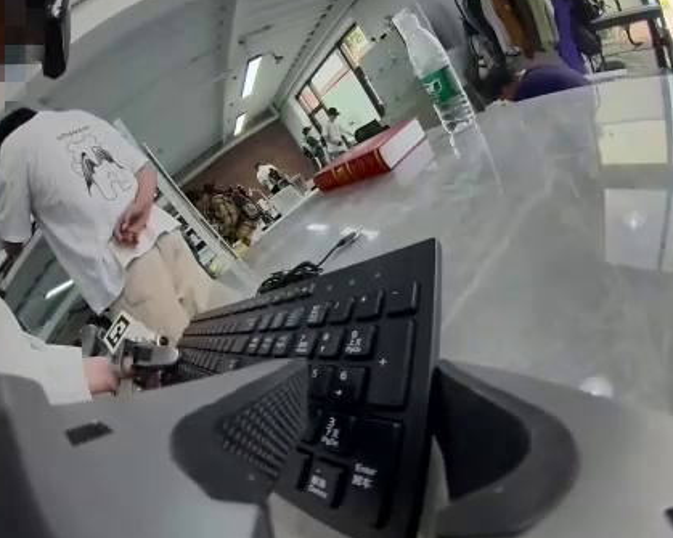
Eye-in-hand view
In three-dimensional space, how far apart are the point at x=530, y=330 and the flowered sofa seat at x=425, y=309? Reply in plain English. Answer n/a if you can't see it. n/a
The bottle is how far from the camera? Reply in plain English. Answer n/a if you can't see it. The bottle is at a depth of 31.6 cm.
